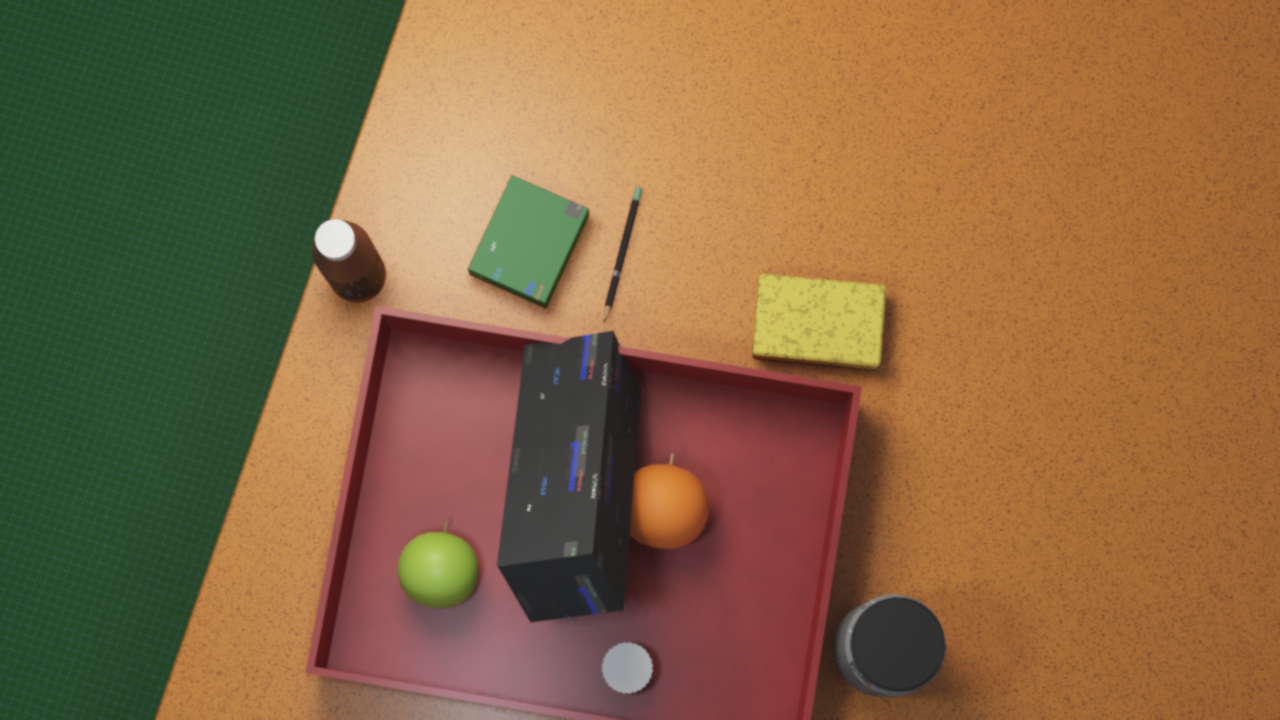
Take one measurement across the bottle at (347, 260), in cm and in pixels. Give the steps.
Physical size ~ 4.8 cm
Edge pixels: (323, 276), (374, 245)
Size in the image = sqrt((374 - 323)**2 + (276 - 245)**2) = 60 px
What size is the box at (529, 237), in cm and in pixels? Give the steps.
Physical size ~ 9.2 cm
Edge pixels: (505, 290), (551, 192)
Size in the image = sqrt((551 - 505)**2 + (290 - 192)**2) = 108 px
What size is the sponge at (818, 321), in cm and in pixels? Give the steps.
Physical size ~ 10.7 cm
Edge pixels: (755, 316), (882, 328)
Size in the image = sqrt((882 - 755)**2 + (328 - 316)**2) = 128 px
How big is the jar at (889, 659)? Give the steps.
Physical size ~ 7.6 cm
Edge pixels: (889, 595), (889, 695)
Size in the image = 695 - 595 = 100 px
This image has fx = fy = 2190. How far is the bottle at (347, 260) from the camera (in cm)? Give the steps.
Depth = focal length * physical size / size in the image = 2190 * 4.8 / 60 = 175.2 cm
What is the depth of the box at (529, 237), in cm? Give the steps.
Depth = focal length * physical size / size in the image = 2190 * 9.2 / 108 = 186.6 cm
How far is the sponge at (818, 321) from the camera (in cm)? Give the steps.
Depth = focal length * physical size / size in the image = 2190 * 10.7 / 128 = 183.1 cm
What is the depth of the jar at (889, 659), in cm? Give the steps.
Depth = focal length * physical size / size in the image = 2190 * 7.6 / 100 = 166.4 cm
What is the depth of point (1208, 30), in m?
1.89
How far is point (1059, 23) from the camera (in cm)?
189.4
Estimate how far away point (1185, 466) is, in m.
1.83
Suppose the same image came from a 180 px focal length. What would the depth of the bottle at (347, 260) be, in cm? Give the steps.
Depth = focal length * physical size / size in the image = 180 * 4.8 / 60 = 14.4 cm
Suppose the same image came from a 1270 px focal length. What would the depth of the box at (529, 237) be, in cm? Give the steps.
Depth = focal length * physical size / size in the image = 1270 * 9.2 / 108 = 108.2 cm
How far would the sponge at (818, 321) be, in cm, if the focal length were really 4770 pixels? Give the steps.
Depth = focal length * physical size / size in the image = 4770 * 10.7 / 128 = 398.7 cm
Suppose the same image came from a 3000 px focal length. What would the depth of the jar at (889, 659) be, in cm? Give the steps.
Depth = focal length * physical size / size in the image = 3000 * 7.6 / 100 = 228.0 cm
